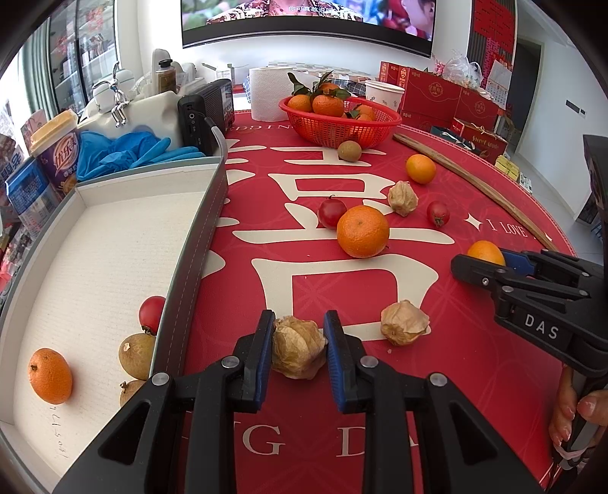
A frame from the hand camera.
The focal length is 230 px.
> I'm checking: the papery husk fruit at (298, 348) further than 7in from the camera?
No
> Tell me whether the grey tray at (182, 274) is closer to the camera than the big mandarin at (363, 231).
Yes
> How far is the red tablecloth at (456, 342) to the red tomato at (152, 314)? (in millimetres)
That's roughly 183mm.
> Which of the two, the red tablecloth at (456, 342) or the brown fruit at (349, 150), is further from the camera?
The brown fruit is farther.
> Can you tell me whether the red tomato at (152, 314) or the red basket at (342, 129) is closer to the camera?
The red tomato is nearer.
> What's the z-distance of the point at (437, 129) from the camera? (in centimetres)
99.0cm.
